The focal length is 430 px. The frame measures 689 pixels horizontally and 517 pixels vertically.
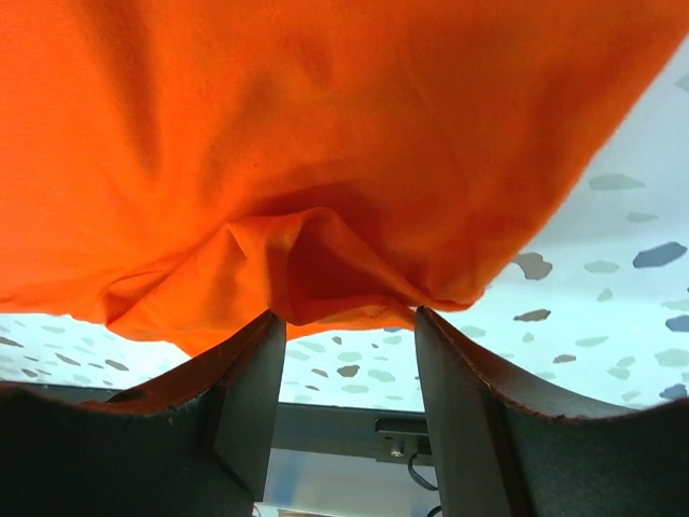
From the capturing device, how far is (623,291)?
162 millimetres

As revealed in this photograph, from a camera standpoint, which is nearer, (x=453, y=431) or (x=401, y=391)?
(x=453, y=431)

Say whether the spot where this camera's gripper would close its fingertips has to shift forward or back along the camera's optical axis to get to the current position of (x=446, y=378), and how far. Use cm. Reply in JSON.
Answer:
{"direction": "back", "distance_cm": 5.1}

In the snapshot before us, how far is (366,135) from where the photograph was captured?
12.0 centimetres

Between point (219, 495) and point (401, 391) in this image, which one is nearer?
point (219, 495)

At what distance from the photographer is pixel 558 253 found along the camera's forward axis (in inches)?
5.91

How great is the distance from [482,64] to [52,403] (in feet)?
0.341

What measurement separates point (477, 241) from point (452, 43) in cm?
6.3

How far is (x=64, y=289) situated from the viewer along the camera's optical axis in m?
0.207

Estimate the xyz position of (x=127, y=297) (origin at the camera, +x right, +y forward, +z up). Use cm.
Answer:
(-10.4, 19.5, -1.5)

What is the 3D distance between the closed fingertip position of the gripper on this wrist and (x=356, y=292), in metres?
0.012

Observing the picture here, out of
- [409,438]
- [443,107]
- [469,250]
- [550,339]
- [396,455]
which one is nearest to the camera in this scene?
[443,107]

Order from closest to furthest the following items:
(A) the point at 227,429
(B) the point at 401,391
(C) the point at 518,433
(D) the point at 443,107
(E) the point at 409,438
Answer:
(C) the point at 518,433 → (A) the point at 227,429 → (D) the point at 443,107 → (B) the point at 401,391 → (E) the point at 409,438

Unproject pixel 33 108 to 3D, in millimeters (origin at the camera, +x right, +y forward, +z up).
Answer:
(-98, 128, 48)

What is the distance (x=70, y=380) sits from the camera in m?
0.353

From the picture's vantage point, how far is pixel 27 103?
0.127 m

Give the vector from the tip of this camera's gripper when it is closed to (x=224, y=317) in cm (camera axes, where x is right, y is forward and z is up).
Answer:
(-5.4, 3.2, -0.4)

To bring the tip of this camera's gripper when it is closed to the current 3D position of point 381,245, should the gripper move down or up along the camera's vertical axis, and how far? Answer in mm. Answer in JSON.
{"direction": "up", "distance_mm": 25}

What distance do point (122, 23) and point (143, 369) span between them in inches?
10.33

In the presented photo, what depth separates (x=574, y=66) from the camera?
96 millimetres

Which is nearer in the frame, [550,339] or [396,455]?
[550,339]

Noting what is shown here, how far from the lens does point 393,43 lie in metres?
0.099

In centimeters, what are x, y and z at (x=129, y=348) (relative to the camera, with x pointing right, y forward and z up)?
(-14.7, 27.6, -5.5)

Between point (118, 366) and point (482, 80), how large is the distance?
1.030 ft

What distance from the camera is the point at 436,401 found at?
0.361 ft

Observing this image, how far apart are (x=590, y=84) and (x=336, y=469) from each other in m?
0.436

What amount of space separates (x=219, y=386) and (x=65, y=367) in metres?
0.326
